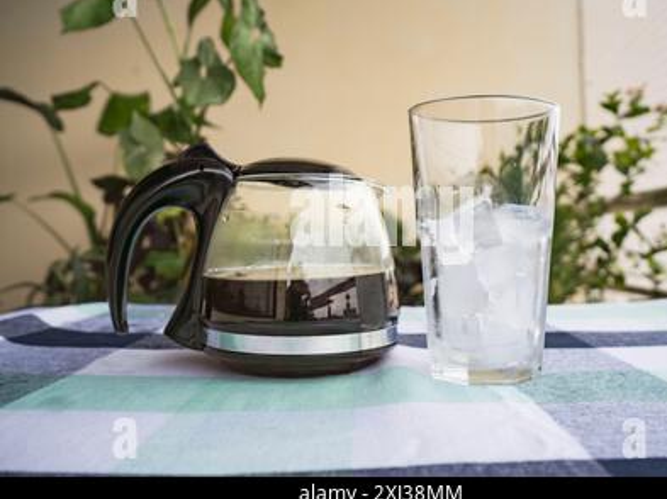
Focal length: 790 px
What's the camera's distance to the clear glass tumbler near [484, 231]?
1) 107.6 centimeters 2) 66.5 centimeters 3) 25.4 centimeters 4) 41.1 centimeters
4) 41.1 centimeters

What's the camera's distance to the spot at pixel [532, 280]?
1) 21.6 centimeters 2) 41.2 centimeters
2) 41.2 centimeters

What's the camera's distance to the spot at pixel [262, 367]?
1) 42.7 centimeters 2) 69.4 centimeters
1) 42.7 centimeters

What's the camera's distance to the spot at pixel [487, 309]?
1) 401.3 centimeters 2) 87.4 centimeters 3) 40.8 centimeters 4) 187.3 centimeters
3) 40.8 centimeters

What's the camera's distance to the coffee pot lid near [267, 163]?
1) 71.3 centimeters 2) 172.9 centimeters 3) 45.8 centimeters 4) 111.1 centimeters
3) 45.8 centimeters

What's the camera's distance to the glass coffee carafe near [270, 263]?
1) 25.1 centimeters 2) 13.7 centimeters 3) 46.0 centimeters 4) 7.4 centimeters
3) 46.0 centimeters

